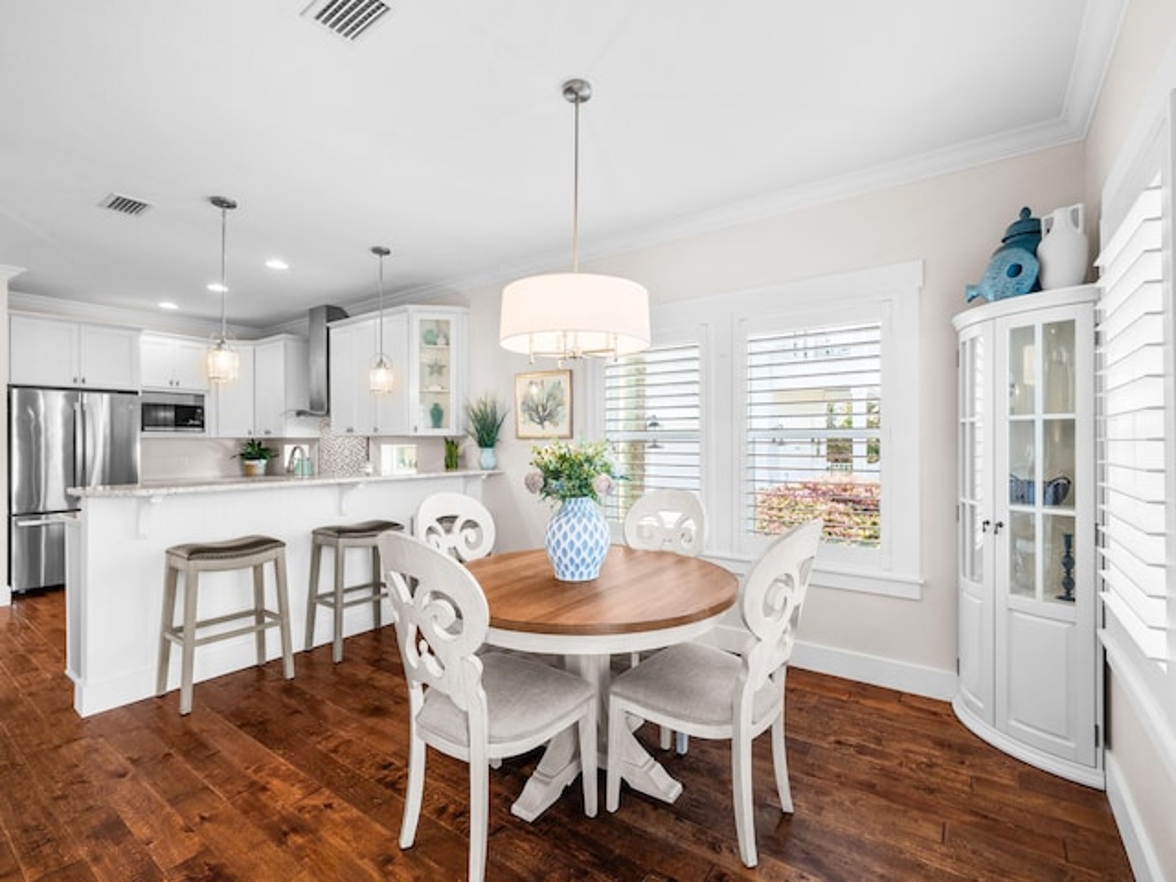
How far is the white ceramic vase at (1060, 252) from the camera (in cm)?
226.2
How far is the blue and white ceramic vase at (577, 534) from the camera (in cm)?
217.6
